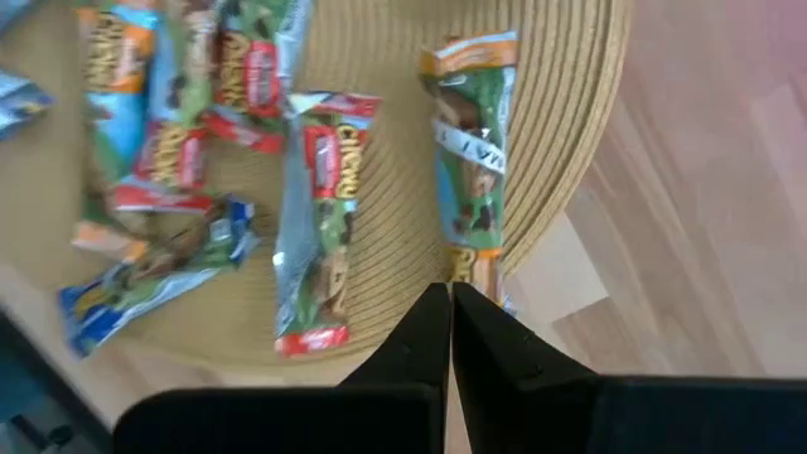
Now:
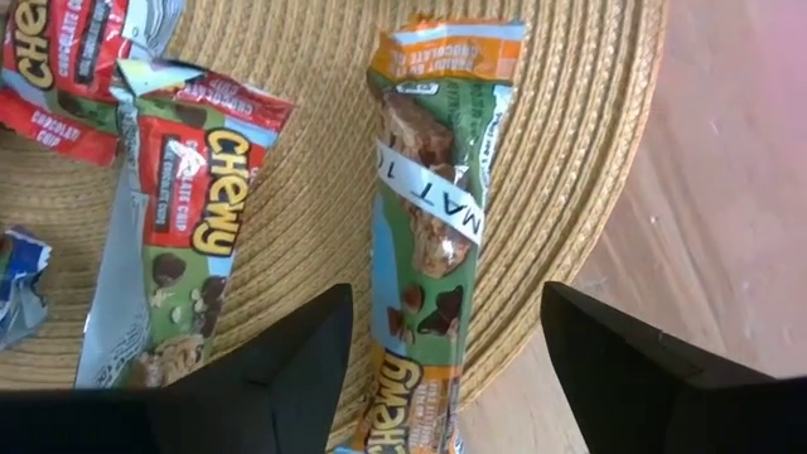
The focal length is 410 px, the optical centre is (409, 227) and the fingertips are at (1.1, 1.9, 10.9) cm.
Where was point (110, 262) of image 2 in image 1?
[288, 209]
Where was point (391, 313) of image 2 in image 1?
[454, 222]
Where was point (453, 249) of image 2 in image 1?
[486, 178]
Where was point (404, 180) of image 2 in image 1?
[452, 141]
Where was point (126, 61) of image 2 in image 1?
[290, 95]
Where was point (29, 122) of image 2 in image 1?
[232, 134]
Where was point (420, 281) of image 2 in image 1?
[470, 200]
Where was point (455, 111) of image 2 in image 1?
[479, 92]
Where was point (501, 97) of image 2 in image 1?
[509, 76]
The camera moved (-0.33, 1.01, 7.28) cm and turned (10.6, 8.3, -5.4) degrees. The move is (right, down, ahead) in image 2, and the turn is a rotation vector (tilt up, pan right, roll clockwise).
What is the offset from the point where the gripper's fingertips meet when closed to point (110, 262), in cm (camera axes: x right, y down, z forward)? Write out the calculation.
Same point in image 1: (288, 209)
Lens distortion: small
Corrected for the turn = (288, 209) rotated by (-10.6, -8.3, 5.4) degrees = (218, 271)
Disparity in x = 218 - 110 = 108 px
Pixels from centre = 218 - 409 = -191 px
Depth = (focal length * move right - pixels from centre * move ahead) / disparity = (410 * (-0.33) - (-191) * 7.28) / 108 = (-135.3 - (-1390.48)) / 108 = 1255.18 / 108 = 11.6 cm
Right of the camera ≈ -8.6 cm
Down from the camera ≈ 1.0 cm
Offset = (right, down, depth) - fingertips = (-8.6, 1.0, 11.6) - (1.1, 1.9, 10.9) = (-9.7, -0.9, 0.7) cm
Is that point where the fingertips would close? no
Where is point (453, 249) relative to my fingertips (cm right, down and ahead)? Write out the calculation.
Same point in image 1: (486, 178)
Lens distortion: small
Corrected for the turn = (486, 178) rotated by (-10.6, -8.3, 5.4) degrees = (426, 259)
Disparity in x = 426 - 453 = -27 px
Pixels from centre = 426 - 409 = 17 px
Depth = (focal length * move right - pixels from centre * move ahead) / disparity = (410 * (-0.33) - 17 * 7.28) / (-27) = (-135.3 - 123.76) / (-27) = -259.06 / (-27) = 9.6 cm
Right of the camera = (x - centre x) * depth / focal length = (453 - 409) * 9.6 / 410 = 1.0 cm
Down from the camera = (y - centre y) * depth / focal length = (249 - 227) * 9.6 / 410 = 0.5 cm
Offset = (right, down, depth) - fingertips = (1.0, 0.5, 9.6) - (1.1, 1.9, 10.9) = (-0.1, -1.4, -1.3) cm
Is that point where the fingertips would close? maybe
